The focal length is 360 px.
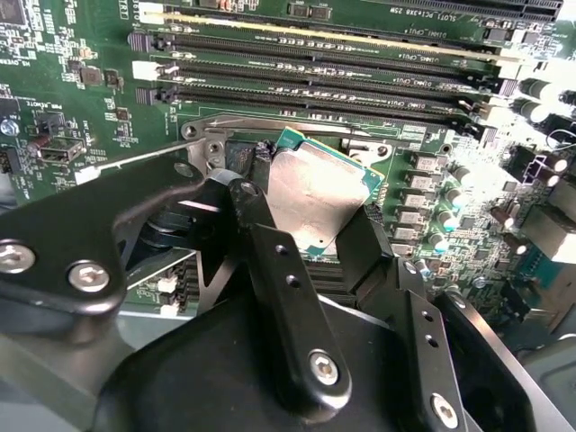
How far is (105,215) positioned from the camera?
0.079 m

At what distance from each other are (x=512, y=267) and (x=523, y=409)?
0.157 meters

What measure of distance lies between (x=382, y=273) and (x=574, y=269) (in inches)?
5.49

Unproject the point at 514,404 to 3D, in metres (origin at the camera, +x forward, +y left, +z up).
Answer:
(0.085, -0.055, -0.046)

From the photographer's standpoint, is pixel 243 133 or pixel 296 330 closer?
pixel 296 330

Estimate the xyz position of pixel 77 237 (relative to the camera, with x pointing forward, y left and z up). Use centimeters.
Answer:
(7.0, 4.2, -0.5)

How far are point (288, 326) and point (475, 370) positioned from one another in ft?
0.207

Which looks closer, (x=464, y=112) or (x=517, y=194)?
(x=464, y=112)

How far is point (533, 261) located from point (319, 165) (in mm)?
156

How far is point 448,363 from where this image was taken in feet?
0.263

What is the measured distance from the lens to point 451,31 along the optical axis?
149mm

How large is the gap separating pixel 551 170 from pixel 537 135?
0.019 meters

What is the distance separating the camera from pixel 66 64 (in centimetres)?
15.6

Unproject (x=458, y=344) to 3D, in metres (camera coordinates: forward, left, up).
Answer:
(0.104, -0.051, -0.038)

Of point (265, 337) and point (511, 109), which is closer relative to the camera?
point (265, 337)

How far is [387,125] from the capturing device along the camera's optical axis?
170mm

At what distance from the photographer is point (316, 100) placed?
161 mm

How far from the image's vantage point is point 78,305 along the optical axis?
0.059m

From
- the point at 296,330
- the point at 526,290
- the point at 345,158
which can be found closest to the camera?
the point at 296,330

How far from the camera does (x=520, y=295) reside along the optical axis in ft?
0.684

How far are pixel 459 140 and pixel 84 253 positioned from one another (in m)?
0.170

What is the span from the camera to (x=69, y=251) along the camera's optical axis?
0.219 feet

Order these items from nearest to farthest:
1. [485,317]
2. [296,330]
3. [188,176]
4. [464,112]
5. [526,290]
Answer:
[296,330]
[188,176]
[464,112]
[526,290]
[485,317]
